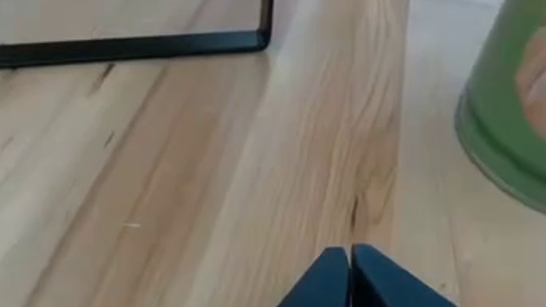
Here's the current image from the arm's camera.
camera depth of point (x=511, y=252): 129 millimeters
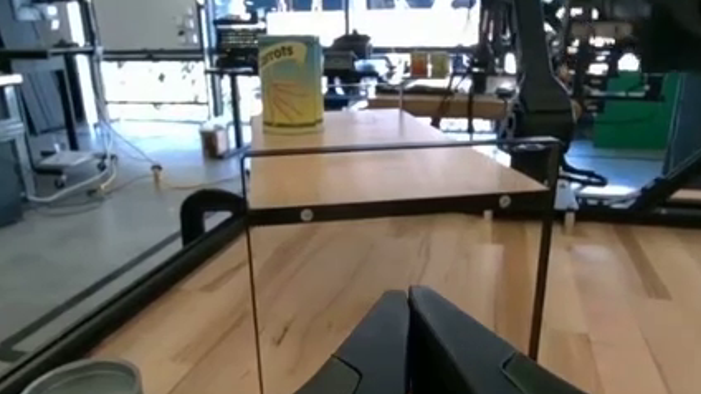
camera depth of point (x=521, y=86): 693 millimeters
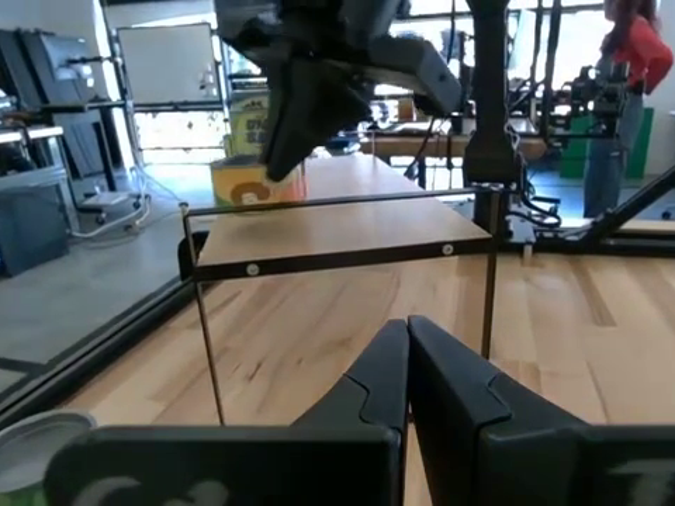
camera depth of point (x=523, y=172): 679 millimeters
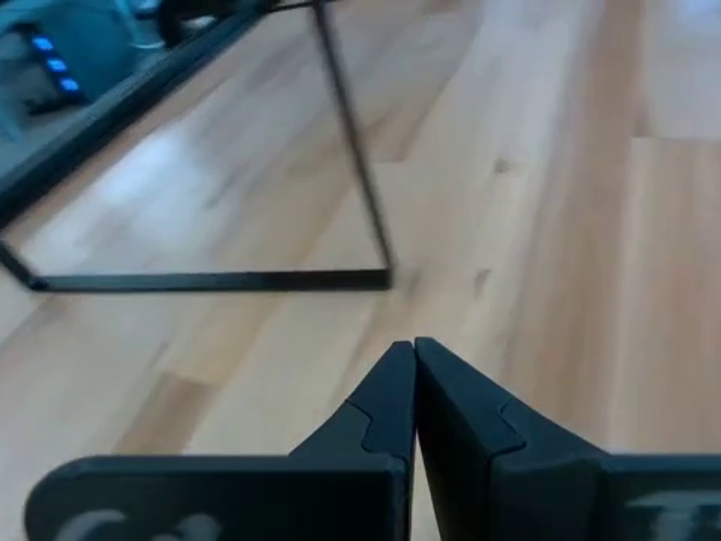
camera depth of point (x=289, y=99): 356 millimeters
